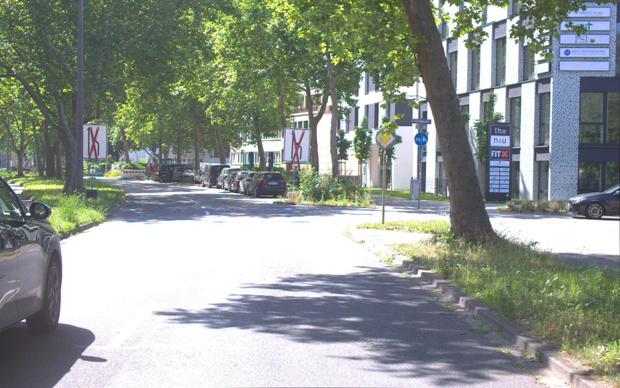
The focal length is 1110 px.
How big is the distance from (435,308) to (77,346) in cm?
459

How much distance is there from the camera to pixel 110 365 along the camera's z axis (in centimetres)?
899

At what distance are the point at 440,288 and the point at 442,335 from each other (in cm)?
438

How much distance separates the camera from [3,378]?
842 cm

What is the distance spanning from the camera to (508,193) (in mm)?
52872

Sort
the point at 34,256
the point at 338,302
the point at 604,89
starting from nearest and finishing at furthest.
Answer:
the point at 34,256 < the point at 338,302 < the point at 604,89

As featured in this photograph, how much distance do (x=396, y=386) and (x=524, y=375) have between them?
1094 millimetres

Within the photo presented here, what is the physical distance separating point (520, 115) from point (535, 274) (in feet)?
159

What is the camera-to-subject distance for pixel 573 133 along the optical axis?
56.3 metres

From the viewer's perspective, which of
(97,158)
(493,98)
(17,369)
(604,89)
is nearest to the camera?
(17,369)

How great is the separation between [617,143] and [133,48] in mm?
24708

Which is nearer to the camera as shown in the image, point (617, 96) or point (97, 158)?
point (97, 158)

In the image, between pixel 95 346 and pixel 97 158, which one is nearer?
pixel 95 346

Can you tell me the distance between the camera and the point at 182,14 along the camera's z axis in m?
49.8

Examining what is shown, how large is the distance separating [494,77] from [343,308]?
54.6 m

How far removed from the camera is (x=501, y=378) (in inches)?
334

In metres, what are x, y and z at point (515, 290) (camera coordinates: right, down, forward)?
(2.49, 1.19, 13.26)

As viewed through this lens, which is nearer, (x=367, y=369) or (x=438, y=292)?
(x=367, y=369)

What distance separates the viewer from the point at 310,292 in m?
14.5

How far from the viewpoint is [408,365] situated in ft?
29.8

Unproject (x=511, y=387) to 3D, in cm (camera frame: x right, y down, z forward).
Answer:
(150, 144, 816)

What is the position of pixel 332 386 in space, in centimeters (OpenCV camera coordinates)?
(18, 143, 812)

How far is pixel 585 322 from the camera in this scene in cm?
1054
